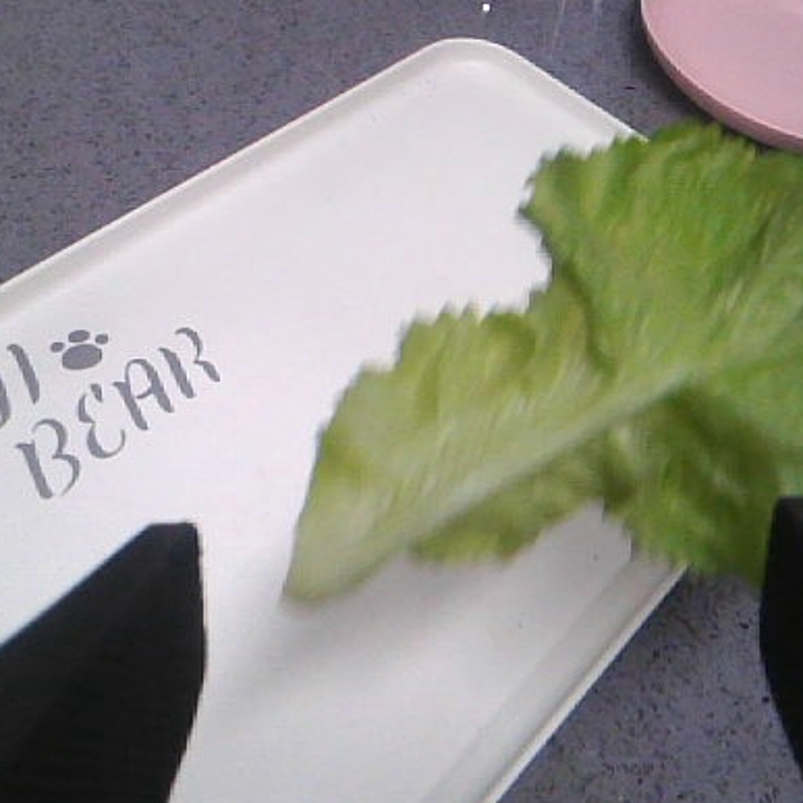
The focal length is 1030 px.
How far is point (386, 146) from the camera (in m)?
0.50
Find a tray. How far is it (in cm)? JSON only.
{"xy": [171, 283], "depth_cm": 43.0}
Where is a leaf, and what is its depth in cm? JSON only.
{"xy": [669, 372], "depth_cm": 21.0}
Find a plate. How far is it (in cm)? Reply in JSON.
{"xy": [783, 34], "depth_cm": 59.6}
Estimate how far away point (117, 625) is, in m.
0.09
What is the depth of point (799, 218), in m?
0.22
